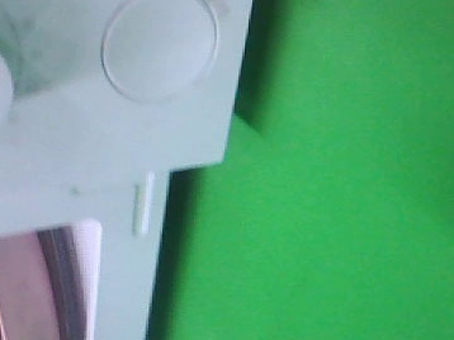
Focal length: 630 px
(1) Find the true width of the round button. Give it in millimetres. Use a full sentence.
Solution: A grasp on the round button requires a jaw opening of about 33 millimetres.
